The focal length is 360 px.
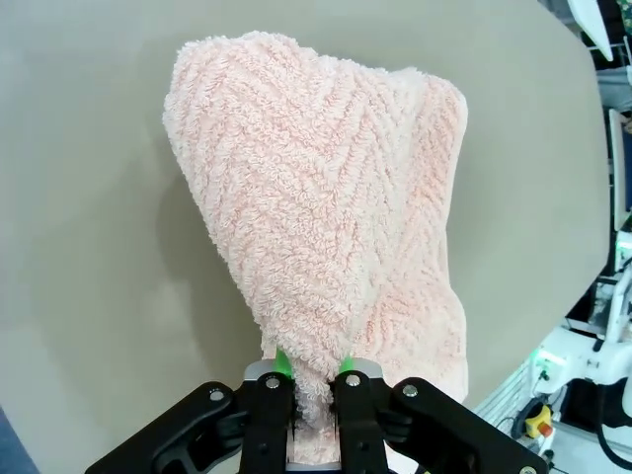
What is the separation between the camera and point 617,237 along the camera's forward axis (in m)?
1.361

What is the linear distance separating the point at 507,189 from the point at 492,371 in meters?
0.236

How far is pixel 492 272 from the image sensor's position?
37.6cm

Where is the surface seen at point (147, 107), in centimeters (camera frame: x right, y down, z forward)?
(-9.3, -7.5, 17.5)

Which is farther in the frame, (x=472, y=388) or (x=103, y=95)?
(x=472, y=388)

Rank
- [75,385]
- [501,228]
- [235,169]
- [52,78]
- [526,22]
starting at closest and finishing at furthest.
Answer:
[235,169], [52,78], [75,385], [501,228], [526,22]

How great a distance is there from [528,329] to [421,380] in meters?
0.469

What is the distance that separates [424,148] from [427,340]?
108 mm

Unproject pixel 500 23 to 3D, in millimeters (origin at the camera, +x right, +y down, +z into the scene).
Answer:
(244, -289, 366)

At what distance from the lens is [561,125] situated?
1.601 feet

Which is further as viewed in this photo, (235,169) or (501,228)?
(501,228)

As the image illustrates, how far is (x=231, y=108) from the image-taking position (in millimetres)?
102

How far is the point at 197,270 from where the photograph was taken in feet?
0.661

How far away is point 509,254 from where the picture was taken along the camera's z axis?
0.397 m

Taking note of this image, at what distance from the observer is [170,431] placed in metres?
0.079

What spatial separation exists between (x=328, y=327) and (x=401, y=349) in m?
0.087

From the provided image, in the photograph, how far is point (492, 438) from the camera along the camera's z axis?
7.7cm

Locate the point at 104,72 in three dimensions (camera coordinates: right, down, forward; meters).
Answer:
(-0.117, -0.094, 0.159)

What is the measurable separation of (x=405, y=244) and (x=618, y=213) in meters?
1.841

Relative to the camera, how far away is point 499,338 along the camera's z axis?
1.343 ft

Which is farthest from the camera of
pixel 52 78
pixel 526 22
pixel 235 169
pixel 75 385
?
pixel 526 22

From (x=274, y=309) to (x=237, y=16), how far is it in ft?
0.624

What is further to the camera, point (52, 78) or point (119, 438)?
point (119, 438)
